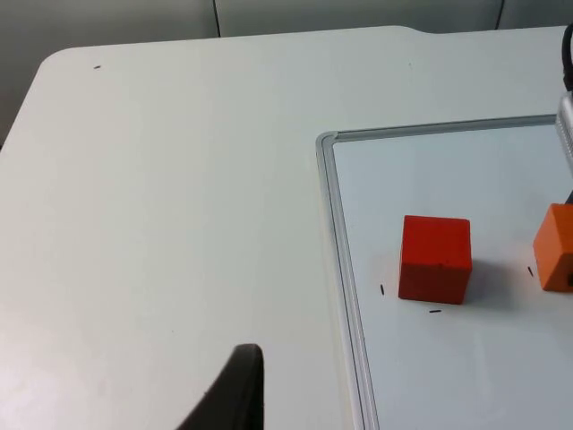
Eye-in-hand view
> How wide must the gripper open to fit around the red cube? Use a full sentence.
The real-world width of the red cube is close to 50mm.
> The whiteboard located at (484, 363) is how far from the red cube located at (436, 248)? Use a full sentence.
The red cube located at (436, 248) and the whiteboard located at (484, 363) are 91mm apart.
